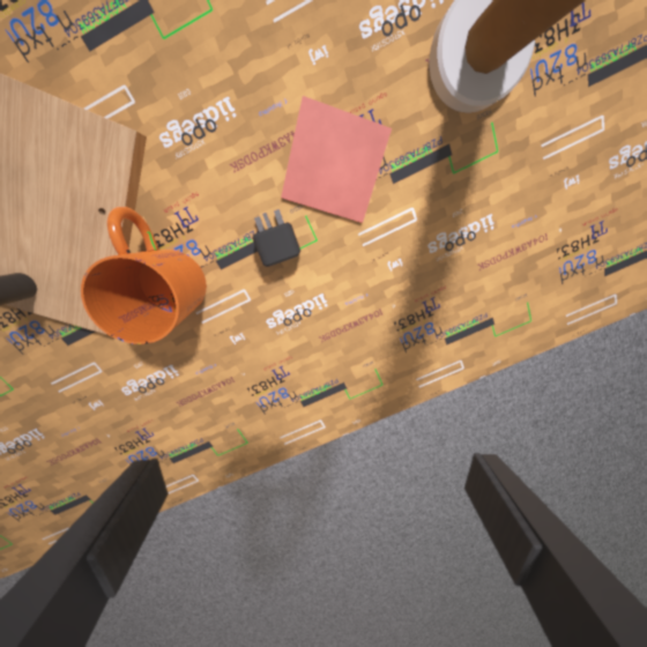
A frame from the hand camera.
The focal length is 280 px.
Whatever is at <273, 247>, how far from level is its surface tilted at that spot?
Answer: 0 deg
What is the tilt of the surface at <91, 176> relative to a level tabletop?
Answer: 0 deg
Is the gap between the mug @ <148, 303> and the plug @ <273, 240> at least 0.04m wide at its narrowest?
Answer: yep
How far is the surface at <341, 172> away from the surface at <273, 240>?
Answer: 0.10m
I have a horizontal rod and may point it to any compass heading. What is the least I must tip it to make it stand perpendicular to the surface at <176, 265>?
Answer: 2 deg
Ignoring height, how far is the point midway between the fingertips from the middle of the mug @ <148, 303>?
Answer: 0.15m
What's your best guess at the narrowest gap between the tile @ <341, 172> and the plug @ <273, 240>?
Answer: 0.01m
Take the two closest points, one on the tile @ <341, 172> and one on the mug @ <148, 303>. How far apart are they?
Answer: 0.12m
